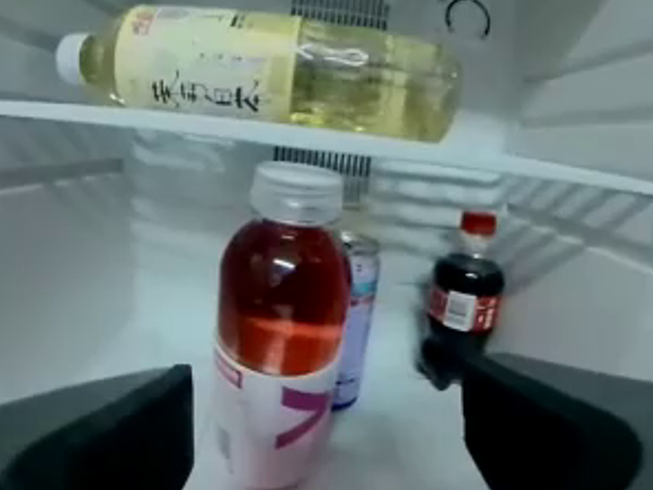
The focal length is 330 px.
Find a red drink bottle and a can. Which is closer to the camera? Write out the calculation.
Red drink bottle: at (279, 356), depth ≈ 13.9 cm
Can: at (360, 321), depth ≈ 23.4 cm
Compare the depths: 13.9 < 23.4
Closer to the camera: red drink bottle
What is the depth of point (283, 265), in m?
0.138
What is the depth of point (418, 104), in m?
0.163
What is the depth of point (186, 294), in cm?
31.4
